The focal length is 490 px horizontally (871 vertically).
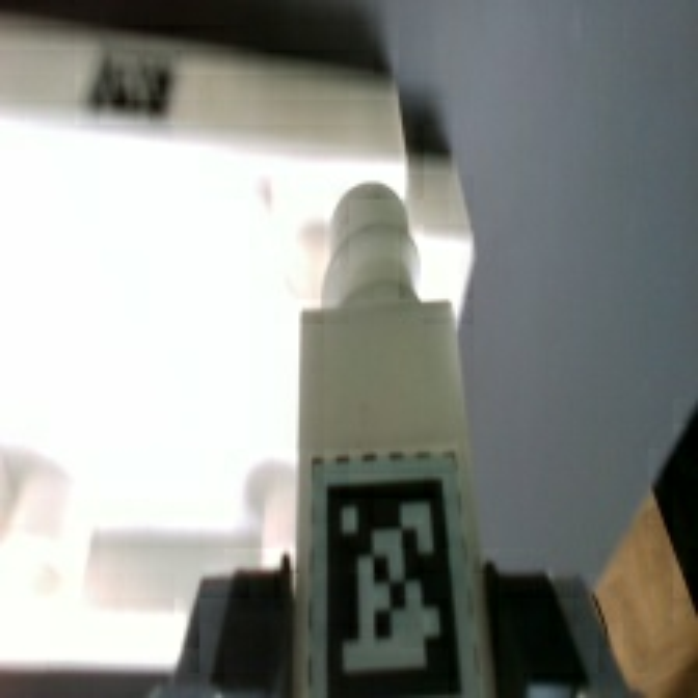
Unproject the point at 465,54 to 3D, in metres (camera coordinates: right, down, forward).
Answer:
(0.040, -0.058, 0.177)

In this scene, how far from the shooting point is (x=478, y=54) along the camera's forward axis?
0.582 ft

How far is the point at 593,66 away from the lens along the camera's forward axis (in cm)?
18.2

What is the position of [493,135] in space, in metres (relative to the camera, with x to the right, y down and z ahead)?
(0.054, -0.045, 0.191)

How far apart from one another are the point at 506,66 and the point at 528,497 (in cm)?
16.1

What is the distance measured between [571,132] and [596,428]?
0.116m

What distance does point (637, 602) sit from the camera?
71.29 inches

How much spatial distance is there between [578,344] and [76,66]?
0.224 meters

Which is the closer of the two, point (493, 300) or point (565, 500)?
point (493, 300)

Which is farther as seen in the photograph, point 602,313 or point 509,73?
point 602,313

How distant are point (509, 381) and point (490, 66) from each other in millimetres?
101

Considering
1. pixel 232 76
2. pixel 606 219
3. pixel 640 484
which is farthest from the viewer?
pixel 640 484

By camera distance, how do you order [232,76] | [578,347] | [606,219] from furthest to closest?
[578,347]
[606,219]
[232,76]

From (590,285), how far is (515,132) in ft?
0.221

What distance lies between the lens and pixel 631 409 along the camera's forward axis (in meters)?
0.266

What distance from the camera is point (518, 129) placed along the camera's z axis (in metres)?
0.190

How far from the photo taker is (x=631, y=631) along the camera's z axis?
6.189 feet

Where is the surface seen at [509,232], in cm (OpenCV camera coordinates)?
(6.6, -2.7, 21.1)

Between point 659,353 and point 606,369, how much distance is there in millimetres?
27

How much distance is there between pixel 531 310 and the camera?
0.230 metres

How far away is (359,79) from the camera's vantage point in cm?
18.1

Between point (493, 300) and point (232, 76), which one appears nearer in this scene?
point (232, 76)

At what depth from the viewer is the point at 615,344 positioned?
0.807 ft
